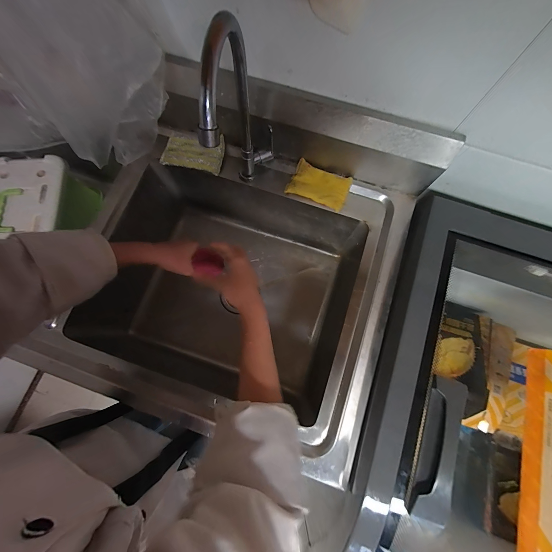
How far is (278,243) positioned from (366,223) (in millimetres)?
287

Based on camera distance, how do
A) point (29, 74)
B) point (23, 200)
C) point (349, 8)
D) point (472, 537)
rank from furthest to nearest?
point (472, 537), point (23, 200), point (29, 74), point (349, 8)

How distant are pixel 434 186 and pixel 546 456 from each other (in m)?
0.469

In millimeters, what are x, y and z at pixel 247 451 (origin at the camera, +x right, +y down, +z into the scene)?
(-29, 178, 252)

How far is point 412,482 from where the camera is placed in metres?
0.366

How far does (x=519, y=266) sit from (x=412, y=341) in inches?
11.19

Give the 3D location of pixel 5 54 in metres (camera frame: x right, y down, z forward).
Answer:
(-0.366, -0.299, 0.336)

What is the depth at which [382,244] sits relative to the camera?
0.502m

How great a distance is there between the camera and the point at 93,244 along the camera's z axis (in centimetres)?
34.4

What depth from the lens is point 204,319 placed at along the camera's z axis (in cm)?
71.6

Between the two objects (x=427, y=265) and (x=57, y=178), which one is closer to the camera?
(x=427, y=265)

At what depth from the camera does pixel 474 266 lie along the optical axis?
499mm

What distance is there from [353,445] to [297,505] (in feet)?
0.753

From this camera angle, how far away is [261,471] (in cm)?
24.0

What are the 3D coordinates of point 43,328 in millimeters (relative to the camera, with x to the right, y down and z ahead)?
(-434, 99, 465)

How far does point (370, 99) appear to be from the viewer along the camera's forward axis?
469 mm

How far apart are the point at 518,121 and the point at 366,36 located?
377mm

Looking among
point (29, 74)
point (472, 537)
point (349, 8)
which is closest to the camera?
point (349, 8)

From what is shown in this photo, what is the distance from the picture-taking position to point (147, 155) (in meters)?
0.550

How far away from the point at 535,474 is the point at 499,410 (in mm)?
490

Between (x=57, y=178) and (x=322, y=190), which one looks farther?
(x=57, y=178)

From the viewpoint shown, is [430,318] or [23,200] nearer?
[430,318]

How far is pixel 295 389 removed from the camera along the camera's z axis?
643 millimetres
